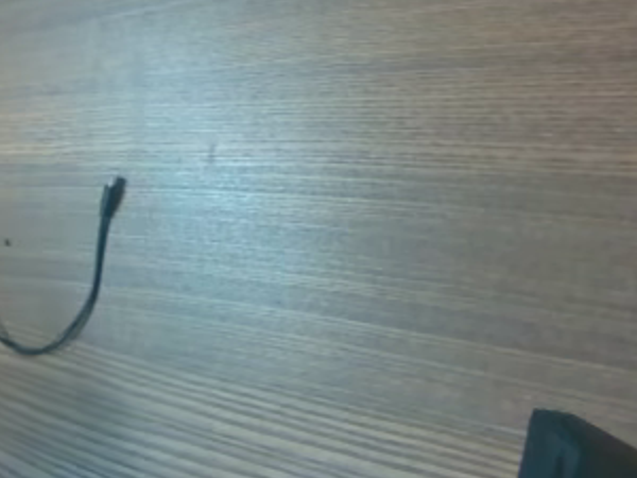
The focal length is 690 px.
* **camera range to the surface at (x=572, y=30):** 13.2 inches
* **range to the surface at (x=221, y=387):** 15.8 inches
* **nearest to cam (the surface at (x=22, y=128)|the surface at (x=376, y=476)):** the surface at (x=376, y=476)
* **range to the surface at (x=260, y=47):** 15.8 inches
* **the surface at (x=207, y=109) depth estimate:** 16.3 inches
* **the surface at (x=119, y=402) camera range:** 17.0 inches
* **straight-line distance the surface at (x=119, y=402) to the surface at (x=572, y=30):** 13.0 inches
